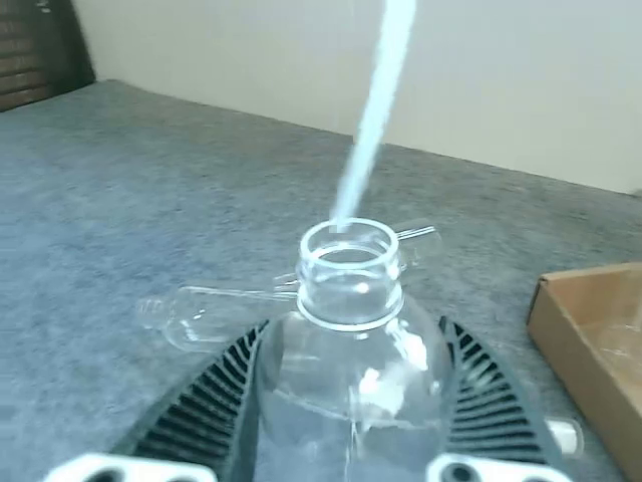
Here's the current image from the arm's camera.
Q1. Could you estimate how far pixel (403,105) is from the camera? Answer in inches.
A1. It's 18.8 inches away.

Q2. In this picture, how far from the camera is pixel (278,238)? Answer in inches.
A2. It's about 14.3 inches away.

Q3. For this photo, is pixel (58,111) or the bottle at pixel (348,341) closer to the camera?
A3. The bottle at pixel (348,341) is closer to the camera.

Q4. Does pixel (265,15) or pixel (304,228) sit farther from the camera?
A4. Probably pixel (265,15).

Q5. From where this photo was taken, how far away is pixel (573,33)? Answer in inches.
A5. It's about 14.6 inches away.

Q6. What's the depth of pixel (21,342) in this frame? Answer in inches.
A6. Roughly 11.0 inches from the viewpoint.

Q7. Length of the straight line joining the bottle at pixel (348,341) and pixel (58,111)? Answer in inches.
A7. It comes to 26.3 inches.

